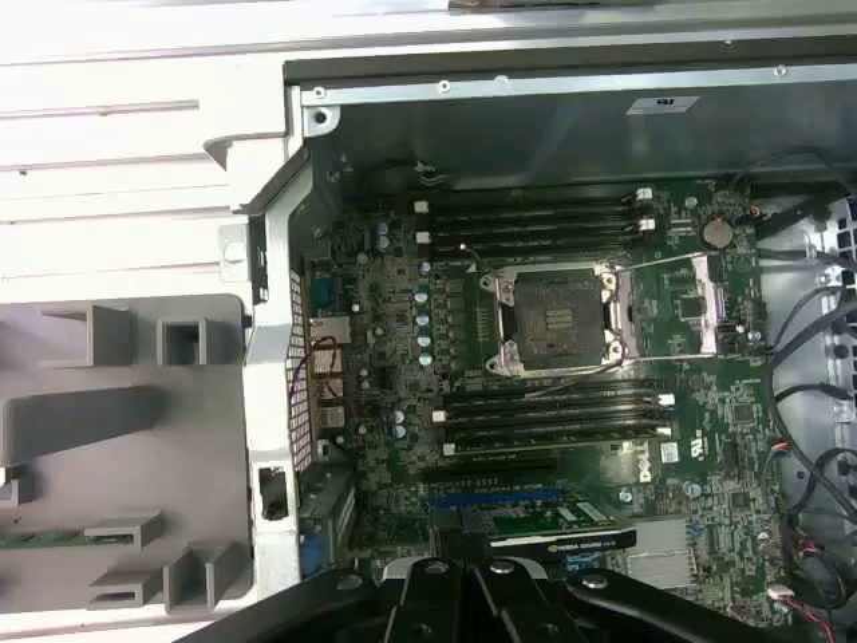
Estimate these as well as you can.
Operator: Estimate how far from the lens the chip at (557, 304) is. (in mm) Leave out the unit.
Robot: 357
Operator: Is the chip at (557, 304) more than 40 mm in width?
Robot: Yep
